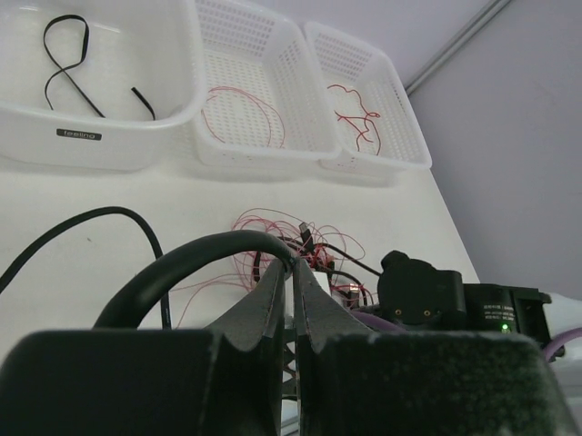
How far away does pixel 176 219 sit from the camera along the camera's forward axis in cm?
53.8

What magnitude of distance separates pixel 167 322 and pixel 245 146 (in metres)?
0.27

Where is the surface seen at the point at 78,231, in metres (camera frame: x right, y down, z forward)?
(-0.281, 0.010, 0.463)

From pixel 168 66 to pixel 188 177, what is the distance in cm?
17.7

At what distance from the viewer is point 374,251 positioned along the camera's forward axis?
71.7 centimetres

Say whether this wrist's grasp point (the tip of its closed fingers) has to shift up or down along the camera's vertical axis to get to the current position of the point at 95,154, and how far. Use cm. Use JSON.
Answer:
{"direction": "up", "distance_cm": 10.7}

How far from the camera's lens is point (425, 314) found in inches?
11.08

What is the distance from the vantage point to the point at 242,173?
63.4 cm

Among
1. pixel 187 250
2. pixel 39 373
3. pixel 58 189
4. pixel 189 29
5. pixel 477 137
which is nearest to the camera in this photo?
pixel 39 373

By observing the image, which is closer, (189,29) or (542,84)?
(189,29)

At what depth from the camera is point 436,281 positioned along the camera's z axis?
291 mm

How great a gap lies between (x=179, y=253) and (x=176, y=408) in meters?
0.07

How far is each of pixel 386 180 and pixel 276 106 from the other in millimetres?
302

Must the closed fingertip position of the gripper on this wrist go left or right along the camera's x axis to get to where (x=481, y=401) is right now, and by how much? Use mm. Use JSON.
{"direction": "right", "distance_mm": 18}

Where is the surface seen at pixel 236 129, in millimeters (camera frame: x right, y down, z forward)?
(-105, -176, 665)

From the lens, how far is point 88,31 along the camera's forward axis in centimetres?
58.2

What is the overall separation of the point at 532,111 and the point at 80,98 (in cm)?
90.9

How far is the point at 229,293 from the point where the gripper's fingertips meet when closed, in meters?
0.40

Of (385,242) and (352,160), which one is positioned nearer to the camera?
(352,160)

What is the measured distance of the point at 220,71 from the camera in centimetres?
70.7

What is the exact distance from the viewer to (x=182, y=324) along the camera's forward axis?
479 mm

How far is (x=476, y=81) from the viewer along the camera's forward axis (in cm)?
90.3

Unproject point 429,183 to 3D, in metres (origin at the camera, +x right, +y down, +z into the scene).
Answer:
(0.353, -0.105, 0.921)

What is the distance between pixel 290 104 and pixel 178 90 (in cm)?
27.4

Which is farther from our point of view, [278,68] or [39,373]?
[278,68]

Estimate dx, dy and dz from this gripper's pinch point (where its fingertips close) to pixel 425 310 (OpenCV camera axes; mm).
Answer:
(107, 52, 133)

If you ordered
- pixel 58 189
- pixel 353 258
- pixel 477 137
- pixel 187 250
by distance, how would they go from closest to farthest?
pixel 187 250 → pixel 58 189 → pixel 353 258 → pixel 477 137
